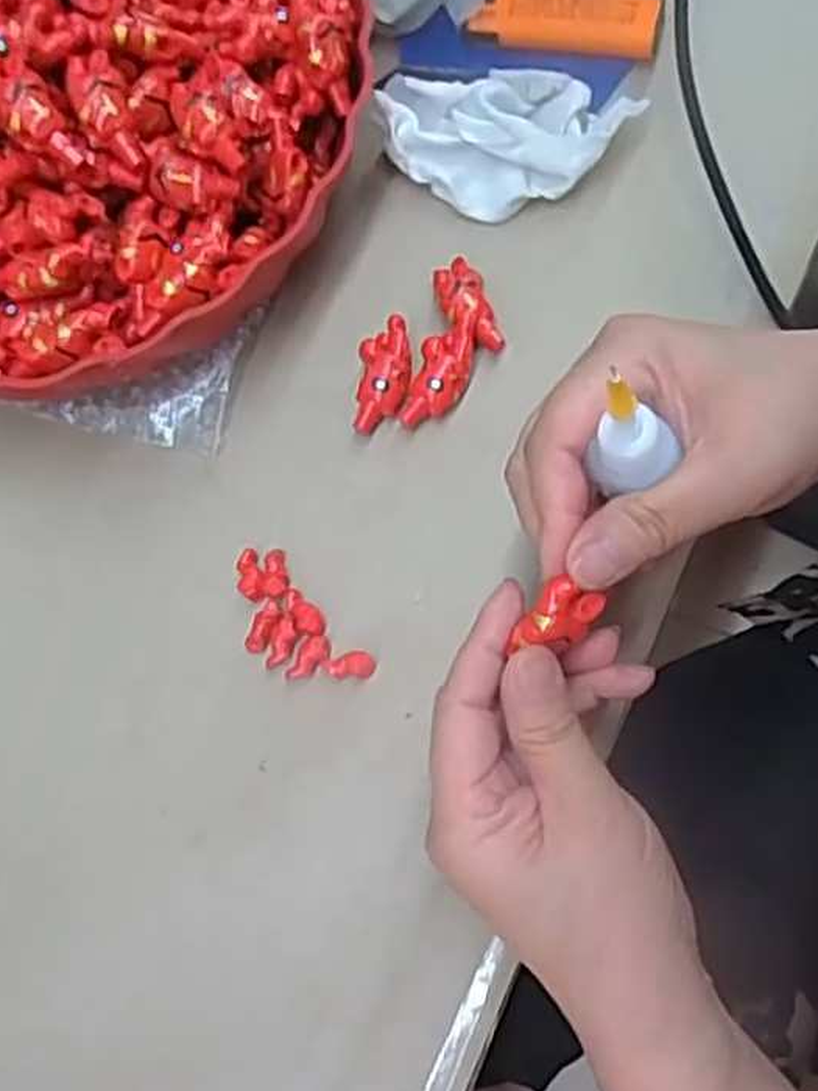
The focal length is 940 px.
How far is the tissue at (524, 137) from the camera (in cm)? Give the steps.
Endpoints: (375, 116), (644, 106)
Physical span: about 10.5 cm
Span in the image = sqrt((644 - 375)^2 + (116 - 106)^2) = 269 px
Depth = focal length * physical span / span in the image = 940 * 10.5 / 269 = 36.7 cm
